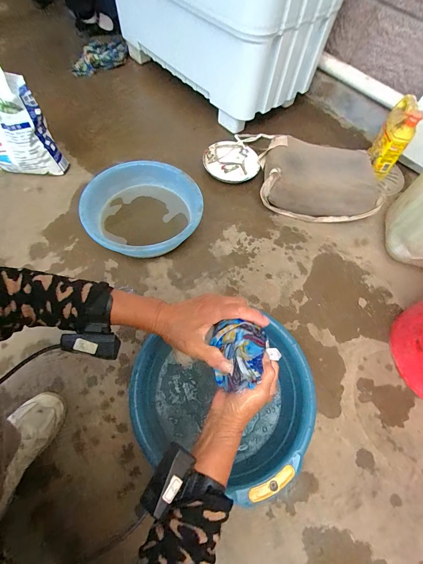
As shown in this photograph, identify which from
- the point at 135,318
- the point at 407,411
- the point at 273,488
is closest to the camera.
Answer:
the point at 135,318

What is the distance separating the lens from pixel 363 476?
1.851 ft

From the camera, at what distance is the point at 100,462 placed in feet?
1.806

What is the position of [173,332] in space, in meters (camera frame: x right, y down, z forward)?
(-0.049, 0.065, 0.354)

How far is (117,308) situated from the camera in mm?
358

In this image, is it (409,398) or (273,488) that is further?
(409,398)

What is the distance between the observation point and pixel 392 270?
32.46 inches

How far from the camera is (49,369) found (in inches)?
24.31

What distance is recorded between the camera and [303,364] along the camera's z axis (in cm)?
53.5

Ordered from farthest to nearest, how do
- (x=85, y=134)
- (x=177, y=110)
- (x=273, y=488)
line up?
(x=177, y=110)
(x=85, y=134)
(x=273, y=488)

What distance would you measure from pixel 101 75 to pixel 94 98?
234 mm

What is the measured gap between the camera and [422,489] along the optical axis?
56.1 cm

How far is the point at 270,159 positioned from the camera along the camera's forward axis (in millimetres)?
869

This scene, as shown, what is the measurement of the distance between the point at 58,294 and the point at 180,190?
597 millimetres

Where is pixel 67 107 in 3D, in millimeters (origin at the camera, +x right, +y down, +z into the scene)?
(-581, -706, 1108)

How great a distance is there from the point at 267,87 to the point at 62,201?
789 mm

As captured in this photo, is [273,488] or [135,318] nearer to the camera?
[135,318]

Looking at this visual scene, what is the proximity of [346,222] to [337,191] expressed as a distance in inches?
4.14

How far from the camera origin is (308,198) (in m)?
0.828

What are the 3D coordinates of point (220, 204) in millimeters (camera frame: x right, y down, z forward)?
(28, -254, 899)

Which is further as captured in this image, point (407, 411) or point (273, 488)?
point (407, 411)

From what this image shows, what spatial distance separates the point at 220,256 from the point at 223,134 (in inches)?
25.62

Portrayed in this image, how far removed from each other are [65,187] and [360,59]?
1.249 meters
